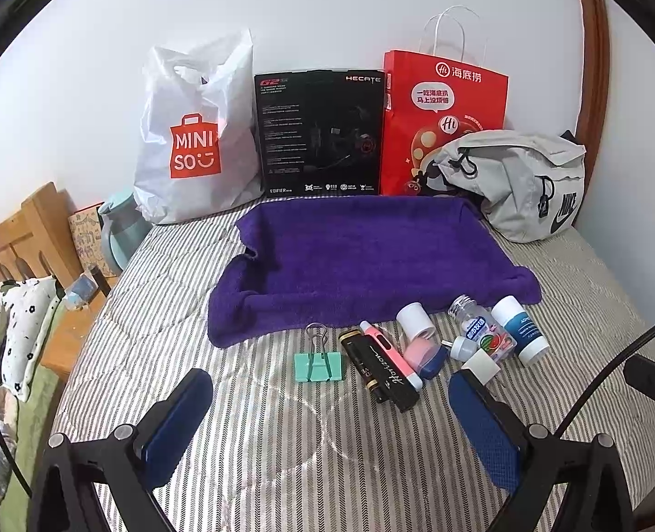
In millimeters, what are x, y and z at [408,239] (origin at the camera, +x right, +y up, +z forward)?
(116, 39, 395)

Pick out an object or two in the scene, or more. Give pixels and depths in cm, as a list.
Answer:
- striped bed [290, 467]: 17.4 cm
- green binder clip [320, 365]: 23.5 cm
- purple towel [364, 261]: 35.8 cm

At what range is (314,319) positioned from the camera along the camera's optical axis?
0.278m

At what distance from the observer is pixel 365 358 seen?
234 mm

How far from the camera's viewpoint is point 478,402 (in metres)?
0.076

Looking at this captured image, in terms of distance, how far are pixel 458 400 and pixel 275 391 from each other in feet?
0.588

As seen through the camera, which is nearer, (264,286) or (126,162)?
(264,286)

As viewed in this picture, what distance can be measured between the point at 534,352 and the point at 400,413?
0.486ft

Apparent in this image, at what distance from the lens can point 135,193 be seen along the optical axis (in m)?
0.435

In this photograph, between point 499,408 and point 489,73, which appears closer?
point 499,408

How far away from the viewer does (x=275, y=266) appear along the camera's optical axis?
1.164 feet

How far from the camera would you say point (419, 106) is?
0.389 meters

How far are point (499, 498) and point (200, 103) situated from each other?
590 millimetres

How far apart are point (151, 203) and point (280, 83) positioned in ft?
0.990

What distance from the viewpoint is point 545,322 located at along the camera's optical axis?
0.272 metres

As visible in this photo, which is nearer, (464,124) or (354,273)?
(354,273)

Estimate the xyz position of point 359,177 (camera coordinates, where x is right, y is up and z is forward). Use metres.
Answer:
(0.057, 0.161, 0.491)

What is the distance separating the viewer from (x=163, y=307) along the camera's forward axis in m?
0.313
